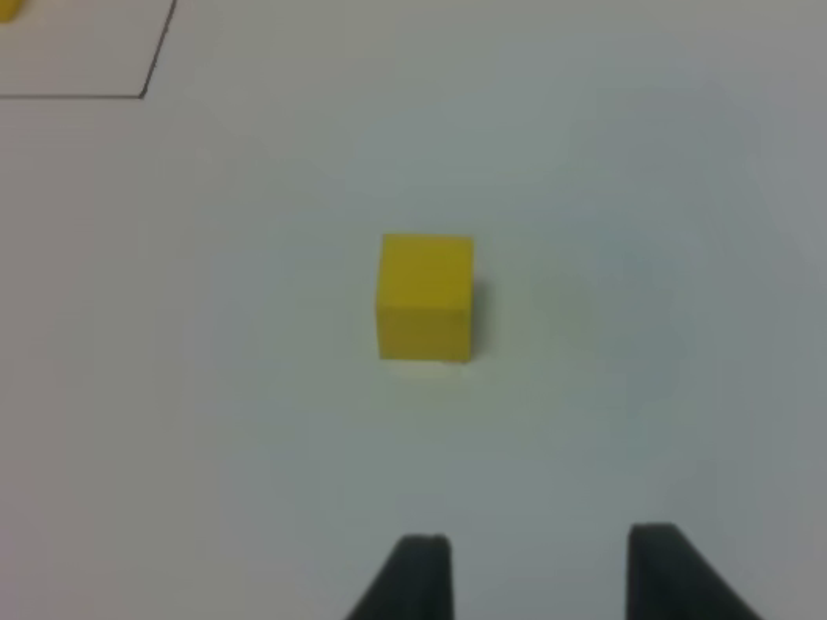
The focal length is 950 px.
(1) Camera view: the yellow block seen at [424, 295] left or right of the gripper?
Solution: left
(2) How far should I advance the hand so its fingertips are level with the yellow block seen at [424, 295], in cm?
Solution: approx. 27.1 centimeters
